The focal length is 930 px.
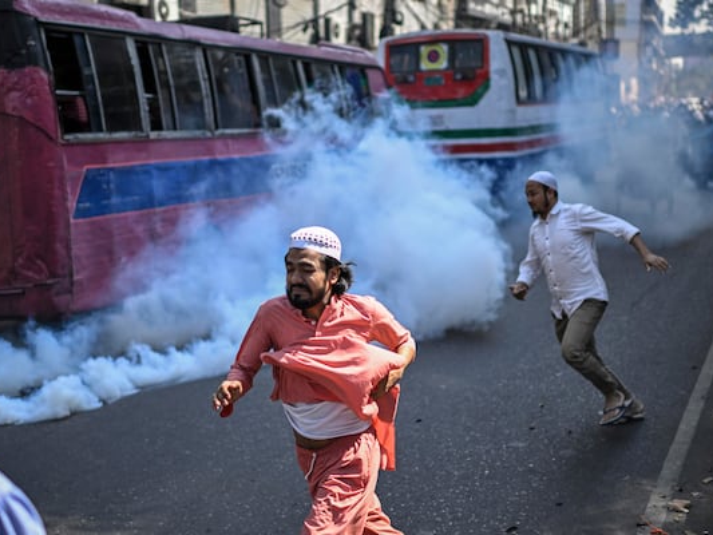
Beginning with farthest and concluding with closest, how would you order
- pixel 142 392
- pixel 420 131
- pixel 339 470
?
pixel 420 131, pixel 142 392, pixel 339 470

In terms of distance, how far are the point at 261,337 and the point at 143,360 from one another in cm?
417

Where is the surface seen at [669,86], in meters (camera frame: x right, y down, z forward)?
(24.58, -14.24, 73.11)

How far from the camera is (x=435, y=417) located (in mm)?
6279

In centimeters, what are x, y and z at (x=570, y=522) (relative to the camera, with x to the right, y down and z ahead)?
(106, 126, 459)

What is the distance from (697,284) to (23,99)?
25.7 ft

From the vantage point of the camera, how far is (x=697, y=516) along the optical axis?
4.65 metres

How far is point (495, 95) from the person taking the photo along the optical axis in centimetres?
1736

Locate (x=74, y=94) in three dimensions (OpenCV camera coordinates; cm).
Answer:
(-245, -150, 799)

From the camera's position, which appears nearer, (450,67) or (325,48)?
(325,48)

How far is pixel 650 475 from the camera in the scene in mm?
5188

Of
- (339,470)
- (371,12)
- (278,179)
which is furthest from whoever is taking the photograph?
(371,12)

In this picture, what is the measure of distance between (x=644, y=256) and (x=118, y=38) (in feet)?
17.3

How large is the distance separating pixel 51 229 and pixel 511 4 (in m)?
38.1

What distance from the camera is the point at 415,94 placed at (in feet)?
58.2

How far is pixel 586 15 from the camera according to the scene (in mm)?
52882

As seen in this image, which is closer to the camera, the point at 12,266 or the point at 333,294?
the point at 333,294

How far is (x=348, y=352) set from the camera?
11.1 feet

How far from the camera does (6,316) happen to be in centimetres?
756

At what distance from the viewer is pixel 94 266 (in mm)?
8111

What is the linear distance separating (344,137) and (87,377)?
6474 millimetres

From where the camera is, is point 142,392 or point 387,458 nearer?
point 387,458

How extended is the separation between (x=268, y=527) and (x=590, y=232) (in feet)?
9.73
